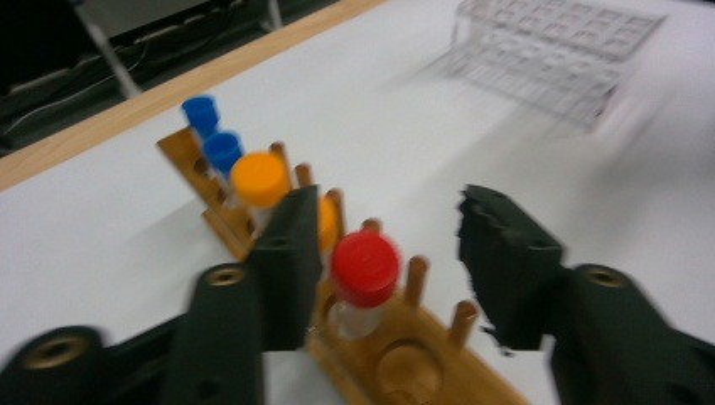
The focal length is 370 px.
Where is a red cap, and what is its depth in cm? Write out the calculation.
Location: (366, 260)
Edge pixels: (365, 232), (365, 306)
Apparent size = 306 - 232 = 74 px
True size ~ 2.1 cm
Distance = focal length * true size / apparent size = 370 * 2.1 / 74 = 10.5 cm
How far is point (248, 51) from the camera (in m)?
0.510
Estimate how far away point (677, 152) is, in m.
0.299
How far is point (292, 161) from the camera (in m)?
0.329
